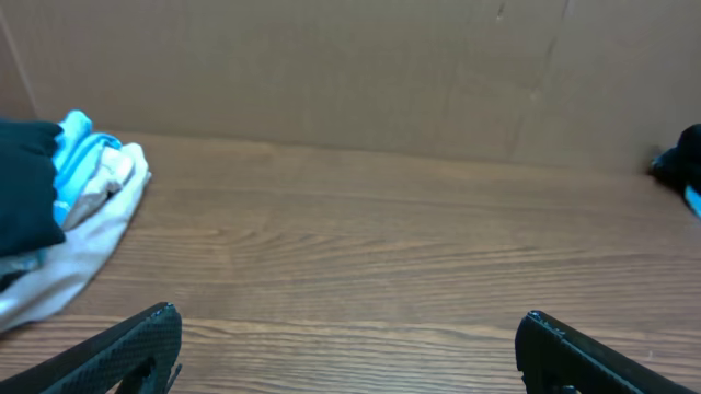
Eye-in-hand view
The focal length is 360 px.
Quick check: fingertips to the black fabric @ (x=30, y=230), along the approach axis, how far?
12.3 cm
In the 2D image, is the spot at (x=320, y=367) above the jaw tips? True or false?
False
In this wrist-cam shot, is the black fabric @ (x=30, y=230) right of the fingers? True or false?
False
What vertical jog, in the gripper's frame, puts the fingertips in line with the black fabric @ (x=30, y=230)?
4.6 cm down
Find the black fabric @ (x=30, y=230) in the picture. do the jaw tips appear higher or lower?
Lower
